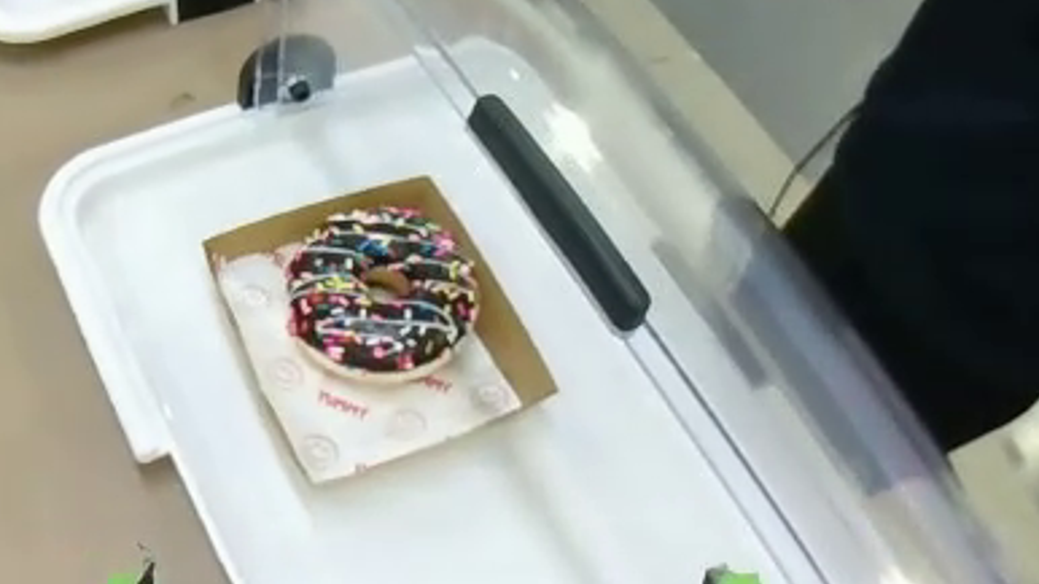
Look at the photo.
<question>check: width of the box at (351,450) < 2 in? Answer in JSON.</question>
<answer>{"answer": false}</answer>
